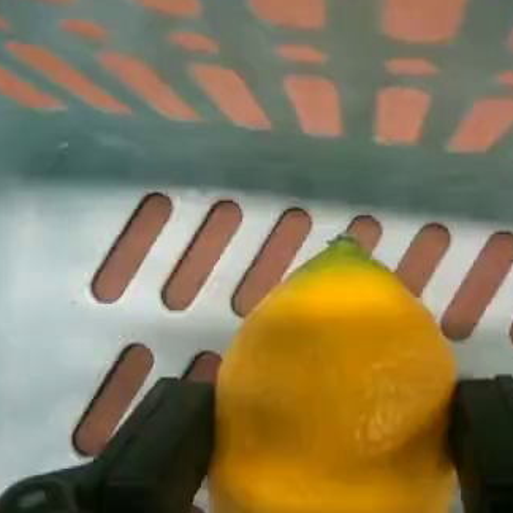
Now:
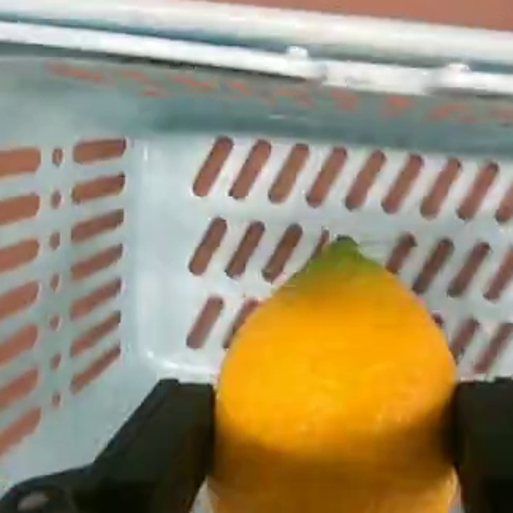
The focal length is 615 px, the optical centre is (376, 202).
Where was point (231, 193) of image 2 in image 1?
[164, 298]
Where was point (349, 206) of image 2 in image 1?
hidden
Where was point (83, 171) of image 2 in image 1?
out of view
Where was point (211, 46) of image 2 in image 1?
out of view
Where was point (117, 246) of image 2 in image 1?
out of view
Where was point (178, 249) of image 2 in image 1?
[56, 399]
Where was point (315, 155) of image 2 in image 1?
[322, 230]
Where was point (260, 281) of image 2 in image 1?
hidden
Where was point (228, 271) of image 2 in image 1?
hidden
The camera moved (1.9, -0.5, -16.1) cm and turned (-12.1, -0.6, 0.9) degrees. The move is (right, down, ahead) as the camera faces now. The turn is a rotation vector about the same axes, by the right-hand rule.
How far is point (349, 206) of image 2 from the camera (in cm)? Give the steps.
Match in image 1: hidden, so can't triangulate
Estimated depth ~ 35.5 cm
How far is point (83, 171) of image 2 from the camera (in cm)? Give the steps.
Match in image 1: out of view, so can't triangulate
Estimated depth ~ 28.7 cm
